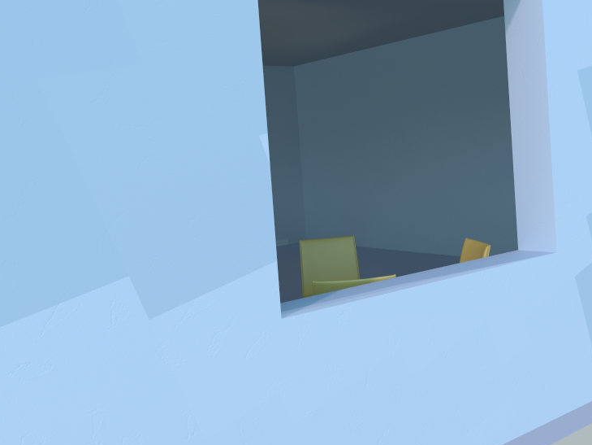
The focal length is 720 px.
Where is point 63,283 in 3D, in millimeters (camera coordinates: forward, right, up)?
(1837, -583, -152)

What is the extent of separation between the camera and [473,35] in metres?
7.55

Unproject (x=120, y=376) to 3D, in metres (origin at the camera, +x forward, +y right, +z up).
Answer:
(1.93, -0.46, -0.40)

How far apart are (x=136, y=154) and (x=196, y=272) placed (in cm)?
38

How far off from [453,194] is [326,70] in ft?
9.09

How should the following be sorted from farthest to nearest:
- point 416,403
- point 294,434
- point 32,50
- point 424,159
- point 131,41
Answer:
point 424,159 > point 416,403 > point 294,434 > point 131,41 > point 32,50

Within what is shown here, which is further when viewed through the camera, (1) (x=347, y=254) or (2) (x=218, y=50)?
(1) (x=347, y=254)

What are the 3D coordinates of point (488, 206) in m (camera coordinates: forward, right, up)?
(7.46, 2.01, 0.17)

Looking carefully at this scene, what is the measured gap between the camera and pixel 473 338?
9.16 feet

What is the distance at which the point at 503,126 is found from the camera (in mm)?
7221

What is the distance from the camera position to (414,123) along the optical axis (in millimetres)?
8231

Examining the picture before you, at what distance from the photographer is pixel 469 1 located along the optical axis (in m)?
6.37

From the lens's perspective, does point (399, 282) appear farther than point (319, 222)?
No

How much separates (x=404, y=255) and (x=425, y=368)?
5724mm

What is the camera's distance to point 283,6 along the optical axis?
6.07m

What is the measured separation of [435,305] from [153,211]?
3.87 feet

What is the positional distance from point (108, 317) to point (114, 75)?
63 cm

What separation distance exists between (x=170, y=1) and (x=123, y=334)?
92cm

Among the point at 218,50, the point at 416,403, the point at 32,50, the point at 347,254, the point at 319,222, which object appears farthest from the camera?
the point at 319,222

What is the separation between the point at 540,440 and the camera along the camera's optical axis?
306cm

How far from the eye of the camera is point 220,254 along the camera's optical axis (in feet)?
6.90

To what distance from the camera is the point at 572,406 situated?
10.5 feet

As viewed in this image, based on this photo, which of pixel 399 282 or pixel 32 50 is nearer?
pixel 32 50
